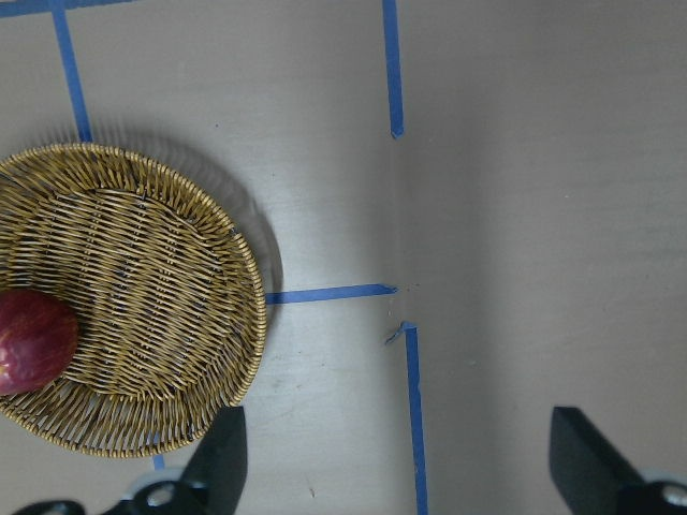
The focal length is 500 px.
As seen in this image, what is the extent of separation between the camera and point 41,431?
0.40 m

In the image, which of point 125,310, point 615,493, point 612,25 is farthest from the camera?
point 125,310

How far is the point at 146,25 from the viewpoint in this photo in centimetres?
35.6

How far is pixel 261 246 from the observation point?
397 mm

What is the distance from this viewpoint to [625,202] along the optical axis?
38.7 cm

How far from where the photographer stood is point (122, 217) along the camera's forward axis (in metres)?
0.39

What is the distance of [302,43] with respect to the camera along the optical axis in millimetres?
359

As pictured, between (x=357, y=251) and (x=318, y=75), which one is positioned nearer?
(x=318, y=75)

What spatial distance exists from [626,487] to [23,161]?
389 mm

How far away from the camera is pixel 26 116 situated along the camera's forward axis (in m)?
0.37

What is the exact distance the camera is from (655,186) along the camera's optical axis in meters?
0.38

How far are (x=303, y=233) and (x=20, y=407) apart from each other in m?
0.27

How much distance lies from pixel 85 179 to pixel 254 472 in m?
0.29

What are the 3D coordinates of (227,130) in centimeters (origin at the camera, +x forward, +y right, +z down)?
(37.5, -9.1, -9.5)

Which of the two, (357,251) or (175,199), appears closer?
(175,199)

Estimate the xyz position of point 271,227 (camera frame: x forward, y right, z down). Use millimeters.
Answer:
(393, -61, -23)

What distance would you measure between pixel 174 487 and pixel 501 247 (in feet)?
1.10

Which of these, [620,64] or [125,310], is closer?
[620,64]

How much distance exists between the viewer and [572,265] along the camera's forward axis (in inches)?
15.74

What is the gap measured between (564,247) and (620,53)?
0.485 feet

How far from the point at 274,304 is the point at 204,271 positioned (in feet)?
0.20

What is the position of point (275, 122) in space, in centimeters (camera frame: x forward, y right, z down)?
(37.3, -5.5, -10.0)

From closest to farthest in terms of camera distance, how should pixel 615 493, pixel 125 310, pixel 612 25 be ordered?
pixel 615 493, pixel 612 25, pixel 125 310
